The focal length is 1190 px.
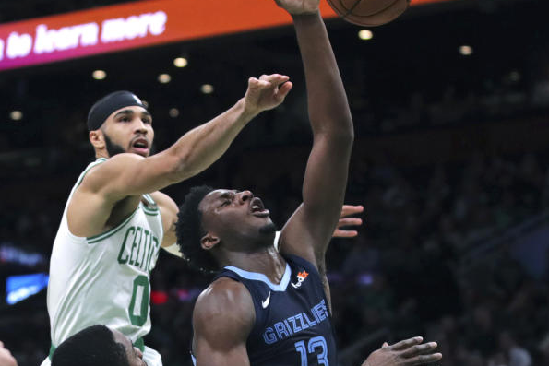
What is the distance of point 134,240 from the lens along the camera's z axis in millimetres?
5622

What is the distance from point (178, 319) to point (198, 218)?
10.9m

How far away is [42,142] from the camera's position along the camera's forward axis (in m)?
24.0

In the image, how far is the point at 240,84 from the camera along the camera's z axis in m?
21.7

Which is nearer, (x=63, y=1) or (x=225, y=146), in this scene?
(x=225, y=146)

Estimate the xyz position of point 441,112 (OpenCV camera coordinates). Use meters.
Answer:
(2.60, -1.09, 18.49)

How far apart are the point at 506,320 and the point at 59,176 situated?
10.5 meters

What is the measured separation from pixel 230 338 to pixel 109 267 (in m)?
1.45

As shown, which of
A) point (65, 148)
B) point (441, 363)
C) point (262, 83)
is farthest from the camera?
point (65, 148)

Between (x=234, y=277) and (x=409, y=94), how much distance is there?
54.7ft

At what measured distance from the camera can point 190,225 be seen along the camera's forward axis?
4.71m

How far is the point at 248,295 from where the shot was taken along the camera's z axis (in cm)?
434

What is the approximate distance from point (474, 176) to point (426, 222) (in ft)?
4.12

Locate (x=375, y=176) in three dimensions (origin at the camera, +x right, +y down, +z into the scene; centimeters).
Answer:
(149, -10, 1756)

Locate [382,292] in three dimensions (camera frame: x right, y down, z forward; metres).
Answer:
(1.34, 1.37, 14.73)

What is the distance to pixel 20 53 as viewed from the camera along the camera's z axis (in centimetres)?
1724

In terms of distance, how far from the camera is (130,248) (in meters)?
5.60

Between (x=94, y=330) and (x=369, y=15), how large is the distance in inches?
89.8

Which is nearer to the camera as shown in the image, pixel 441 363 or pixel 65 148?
pixel 441 363

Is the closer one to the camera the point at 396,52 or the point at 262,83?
the point at 262,83

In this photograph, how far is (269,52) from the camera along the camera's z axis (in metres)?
20.4

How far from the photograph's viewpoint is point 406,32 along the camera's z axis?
19.2 metres

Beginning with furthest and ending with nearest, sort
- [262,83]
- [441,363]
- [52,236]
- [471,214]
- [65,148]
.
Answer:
1. [65,148]
2. [52,236]
3. [471,214]
4. [441,363]
5. [262,83]
